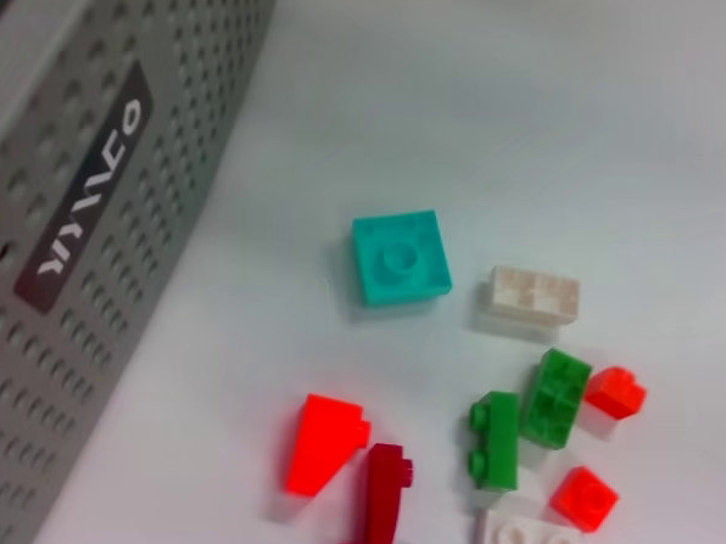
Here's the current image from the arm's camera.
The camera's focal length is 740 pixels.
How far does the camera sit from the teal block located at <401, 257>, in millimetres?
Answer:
271 mm
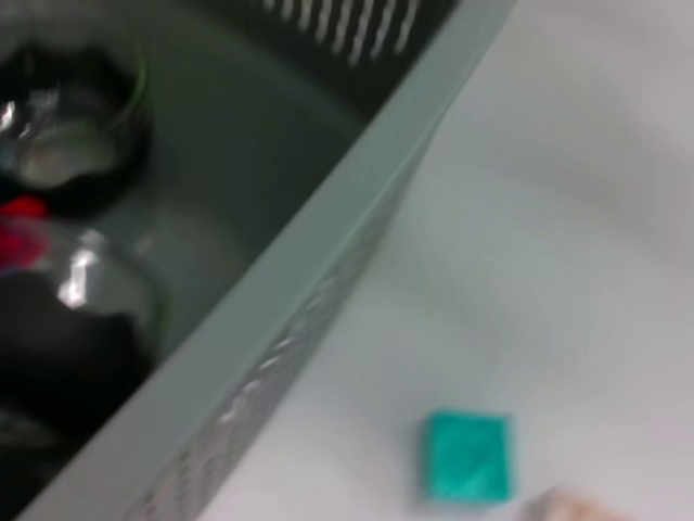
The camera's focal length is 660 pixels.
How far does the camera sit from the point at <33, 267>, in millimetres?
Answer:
192 mm
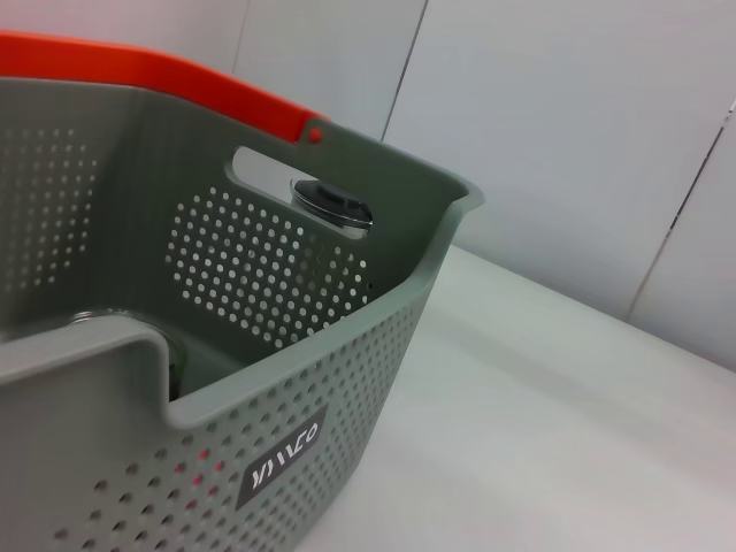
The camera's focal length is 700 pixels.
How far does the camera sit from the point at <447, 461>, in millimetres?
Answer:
477 mm
